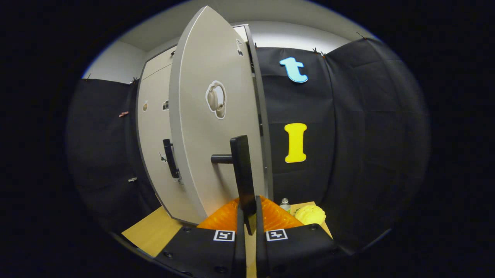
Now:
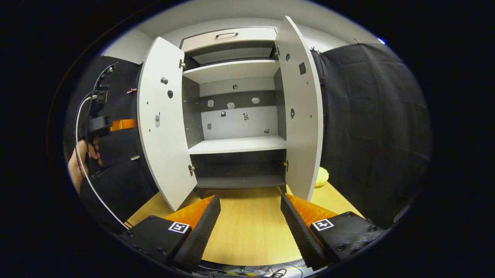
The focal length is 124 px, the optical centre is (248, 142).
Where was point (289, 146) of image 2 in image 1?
hidden
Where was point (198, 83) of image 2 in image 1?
hidden
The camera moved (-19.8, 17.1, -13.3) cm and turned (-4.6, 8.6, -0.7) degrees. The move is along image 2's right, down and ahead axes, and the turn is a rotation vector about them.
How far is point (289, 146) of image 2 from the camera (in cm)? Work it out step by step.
Same point in image 1: hidden, so can't triangulate
Estimated depth ≈ 46.9 cm
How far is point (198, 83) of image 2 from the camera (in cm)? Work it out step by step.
Same point in image 1: hidden, so can't triangulate
Estimated depth ≈ 65.7 cm
